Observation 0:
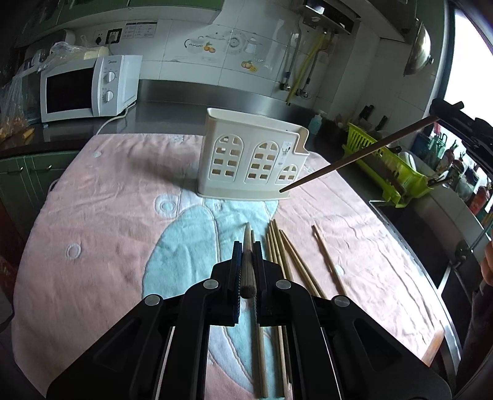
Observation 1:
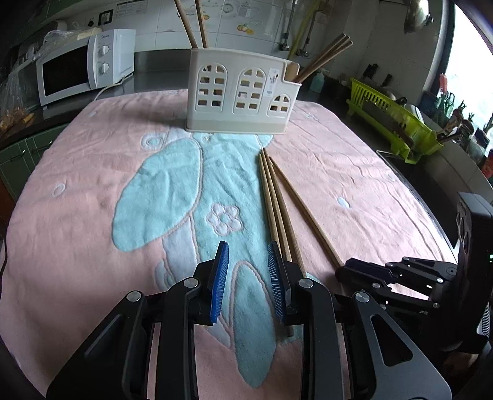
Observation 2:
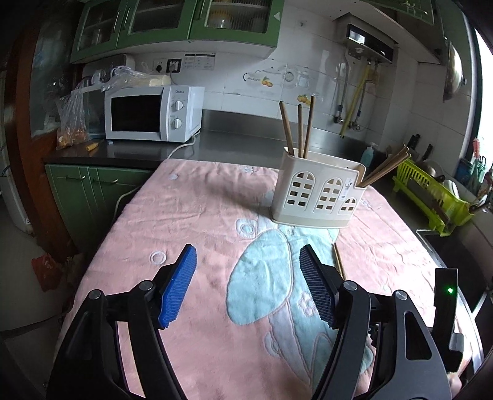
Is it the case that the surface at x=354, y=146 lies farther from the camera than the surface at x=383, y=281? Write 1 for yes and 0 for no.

1

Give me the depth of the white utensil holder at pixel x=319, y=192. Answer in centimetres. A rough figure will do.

34

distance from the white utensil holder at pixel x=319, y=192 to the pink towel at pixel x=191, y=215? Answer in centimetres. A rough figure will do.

25

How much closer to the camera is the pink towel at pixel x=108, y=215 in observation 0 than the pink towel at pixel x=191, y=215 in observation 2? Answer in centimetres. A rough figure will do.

13

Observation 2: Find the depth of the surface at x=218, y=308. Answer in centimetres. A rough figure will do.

21

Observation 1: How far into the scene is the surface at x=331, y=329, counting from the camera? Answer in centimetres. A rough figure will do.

5

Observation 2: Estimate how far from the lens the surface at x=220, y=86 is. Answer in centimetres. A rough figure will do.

92

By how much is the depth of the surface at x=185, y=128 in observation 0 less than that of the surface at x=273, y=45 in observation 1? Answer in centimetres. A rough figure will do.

25

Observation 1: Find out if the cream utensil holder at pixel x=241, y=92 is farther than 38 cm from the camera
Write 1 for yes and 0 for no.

0

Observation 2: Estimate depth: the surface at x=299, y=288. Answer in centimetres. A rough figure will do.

25

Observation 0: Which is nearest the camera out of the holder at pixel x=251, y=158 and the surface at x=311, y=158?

holder at pixel x=251, y=158

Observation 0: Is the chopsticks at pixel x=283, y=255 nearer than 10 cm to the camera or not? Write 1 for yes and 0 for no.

0

